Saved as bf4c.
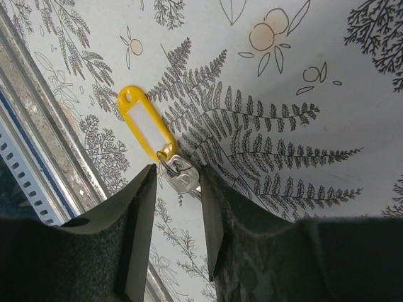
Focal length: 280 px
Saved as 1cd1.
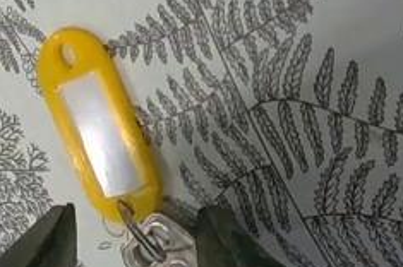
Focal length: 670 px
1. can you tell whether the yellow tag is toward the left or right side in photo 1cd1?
Left
